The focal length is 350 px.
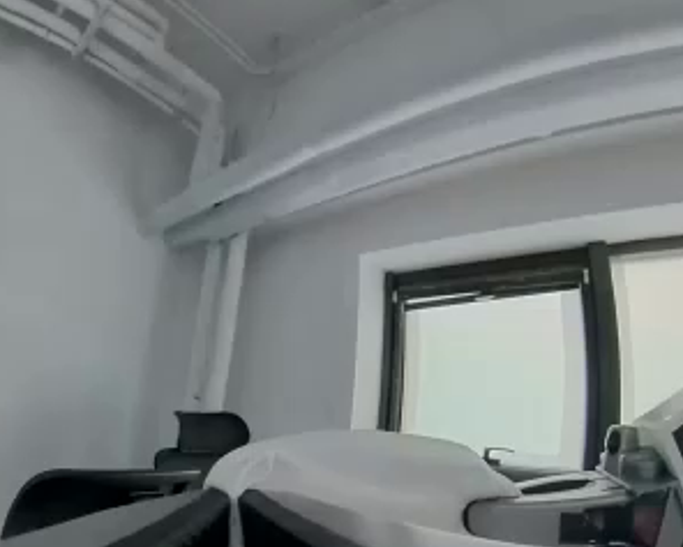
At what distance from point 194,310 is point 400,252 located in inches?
53.24

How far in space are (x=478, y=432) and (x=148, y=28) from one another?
2594 millimetres

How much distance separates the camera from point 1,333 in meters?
1.07

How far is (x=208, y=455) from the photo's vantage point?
1.12 metres

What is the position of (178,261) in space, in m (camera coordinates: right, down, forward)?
(-1.039, -0.095, 2.091)

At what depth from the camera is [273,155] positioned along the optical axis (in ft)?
4.41

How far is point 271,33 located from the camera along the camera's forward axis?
86.31 inches

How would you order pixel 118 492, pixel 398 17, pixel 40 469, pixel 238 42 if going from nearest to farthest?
pixel 118 492 < pixel 40 469 < pixel 398 17 < pixel 238 42

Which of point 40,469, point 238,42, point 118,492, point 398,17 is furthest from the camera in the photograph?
point 238,42

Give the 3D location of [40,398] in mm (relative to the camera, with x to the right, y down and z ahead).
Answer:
(-1409, 584, 1174)

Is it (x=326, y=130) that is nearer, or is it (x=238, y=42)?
(x=326, y=130)

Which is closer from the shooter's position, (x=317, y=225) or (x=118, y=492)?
(x=118, y=492)

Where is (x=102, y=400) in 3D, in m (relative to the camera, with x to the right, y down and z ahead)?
(-1.241, 0.672, 1.466)

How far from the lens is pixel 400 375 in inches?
66.69

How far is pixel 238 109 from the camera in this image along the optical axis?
2424 mm

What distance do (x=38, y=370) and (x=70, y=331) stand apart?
0.27m

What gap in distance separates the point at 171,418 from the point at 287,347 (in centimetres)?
92.9

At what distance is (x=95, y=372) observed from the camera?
4.799 feet

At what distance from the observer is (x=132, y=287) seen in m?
1.76

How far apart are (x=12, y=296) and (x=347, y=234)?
5.502 ft

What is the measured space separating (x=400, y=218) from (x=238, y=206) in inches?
31.12

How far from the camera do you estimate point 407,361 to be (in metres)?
1.74

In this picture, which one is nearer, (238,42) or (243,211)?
(243,211)
